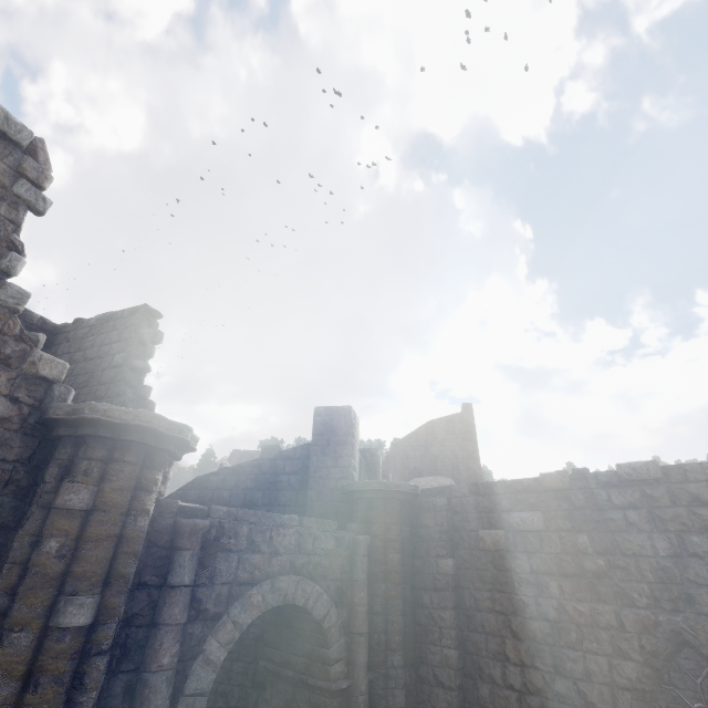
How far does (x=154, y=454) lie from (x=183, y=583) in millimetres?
2083

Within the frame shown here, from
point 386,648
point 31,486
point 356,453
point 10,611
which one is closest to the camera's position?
point 10,611

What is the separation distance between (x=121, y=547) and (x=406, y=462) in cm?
4011

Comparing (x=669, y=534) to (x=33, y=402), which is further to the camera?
(x=669, y=534)

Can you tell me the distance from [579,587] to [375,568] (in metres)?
4.44

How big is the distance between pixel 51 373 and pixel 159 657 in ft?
15.0

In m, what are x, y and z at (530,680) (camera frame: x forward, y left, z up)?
(7.07, -3.53, -6.53)

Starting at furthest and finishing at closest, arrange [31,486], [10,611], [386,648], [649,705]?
[386,648] > [649,705] > [31,486] > [10,611]

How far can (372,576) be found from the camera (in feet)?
29.2

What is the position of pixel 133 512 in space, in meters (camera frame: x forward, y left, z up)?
(5.27, 3.28, -2.36)

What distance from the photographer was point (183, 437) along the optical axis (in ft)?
19.2

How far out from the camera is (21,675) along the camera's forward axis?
158 inches

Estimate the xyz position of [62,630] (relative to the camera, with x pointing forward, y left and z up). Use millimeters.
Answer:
(4285, 3529, -3341)

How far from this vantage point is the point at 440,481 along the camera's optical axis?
3631 cm

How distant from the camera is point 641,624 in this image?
20.7 ft

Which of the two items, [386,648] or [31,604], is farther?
[386,648]

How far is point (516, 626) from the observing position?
758 cm

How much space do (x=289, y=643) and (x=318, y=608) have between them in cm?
158

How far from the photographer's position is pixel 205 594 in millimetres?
5973

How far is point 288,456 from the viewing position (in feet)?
38.7

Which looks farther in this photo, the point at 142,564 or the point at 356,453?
the point at 356,453

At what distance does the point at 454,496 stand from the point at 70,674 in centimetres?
824

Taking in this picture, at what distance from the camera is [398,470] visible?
41.9m
